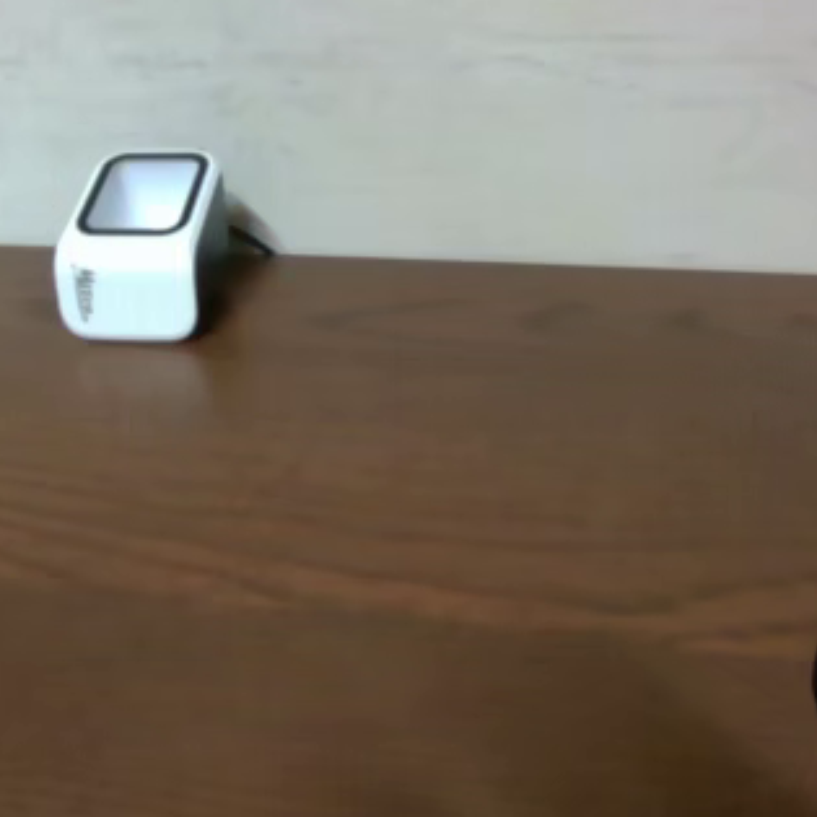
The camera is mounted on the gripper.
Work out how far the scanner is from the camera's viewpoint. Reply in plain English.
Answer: From the lens, the scanner is about 49.1 cm away.
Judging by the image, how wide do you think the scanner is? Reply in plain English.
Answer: In reality, the scanner is 10.4 cm wide.
